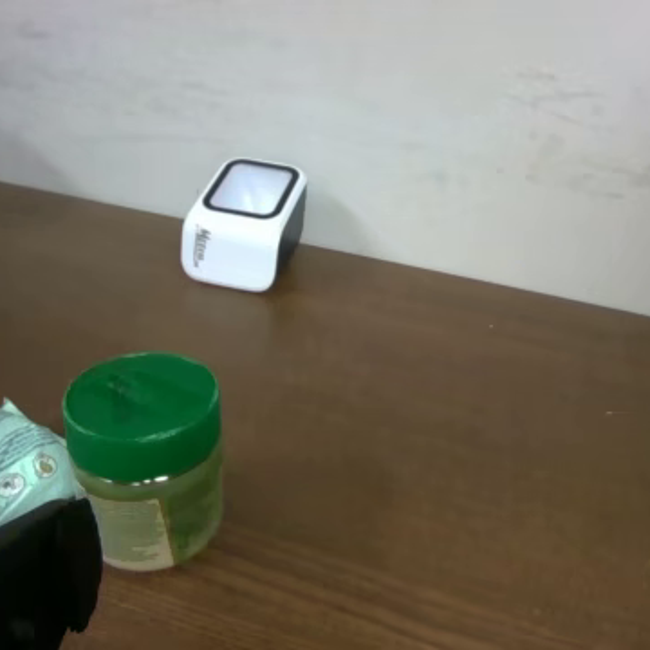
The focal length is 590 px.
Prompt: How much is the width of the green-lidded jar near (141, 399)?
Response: 60 mm

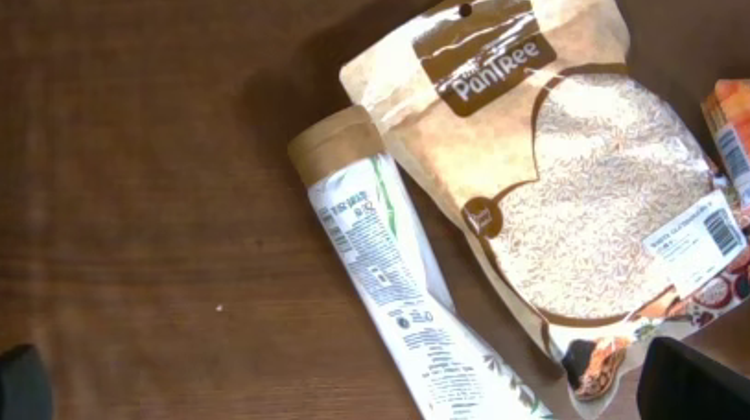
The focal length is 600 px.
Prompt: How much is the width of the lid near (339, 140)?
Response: 25 mm

